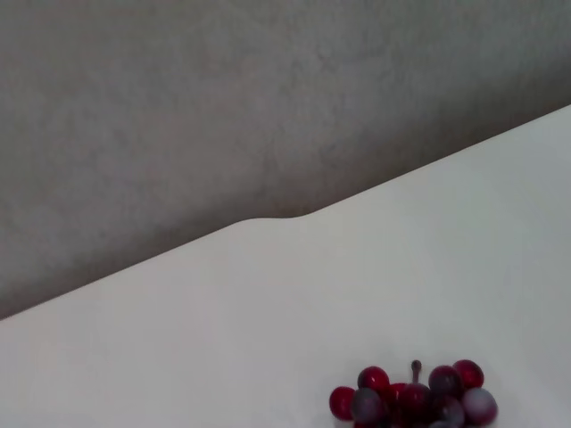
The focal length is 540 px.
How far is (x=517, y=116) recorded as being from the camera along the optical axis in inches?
19.75

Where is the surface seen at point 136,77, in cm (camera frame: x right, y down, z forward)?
(-9.5, -9.3, 36.6)

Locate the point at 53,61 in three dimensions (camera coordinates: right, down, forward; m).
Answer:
(-0.141, -0.097, 0.344)

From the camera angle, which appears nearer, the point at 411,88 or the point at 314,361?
the point at 314,361

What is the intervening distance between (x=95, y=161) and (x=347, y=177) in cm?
21.0

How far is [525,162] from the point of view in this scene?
42.9 cm

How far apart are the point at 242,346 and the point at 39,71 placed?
220 mm

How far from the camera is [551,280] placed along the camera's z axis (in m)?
0.357

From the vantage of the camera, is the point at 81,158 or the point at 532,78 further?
the point at 532,78

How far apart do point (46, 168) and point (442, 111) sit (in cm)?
31.8

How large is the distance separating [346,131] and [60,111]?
0.217 meters

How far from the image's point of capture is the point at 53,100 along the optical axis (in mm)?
359

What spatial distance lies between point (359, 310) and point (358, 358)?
0.035m

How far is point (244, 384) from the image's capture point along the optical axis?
0.349 metres

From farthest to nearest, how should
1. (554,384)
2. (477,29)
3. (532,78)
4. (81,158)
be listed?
(532,78) → (477,29) → (81,158) → (554,384)

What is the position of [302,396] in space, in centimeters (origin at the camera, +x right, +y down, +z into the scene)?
(1.4, 11.1, 33.5)

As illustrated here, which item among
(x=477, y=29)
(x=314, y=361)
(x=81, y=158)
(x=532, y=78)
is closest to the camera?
(x=314, y=361)

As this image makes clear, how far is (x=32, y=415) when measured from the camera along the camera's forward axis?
36.4 centimetres

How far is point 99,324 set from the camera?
1.325 feet

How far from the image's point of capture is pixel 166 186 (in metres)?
0.427

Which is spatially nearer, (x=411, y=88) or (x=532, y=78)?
(x=411, y=88)

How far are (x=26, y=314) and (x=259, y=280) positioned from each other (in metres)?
0.182

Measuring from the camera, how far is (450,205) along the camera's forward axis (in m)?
0.415
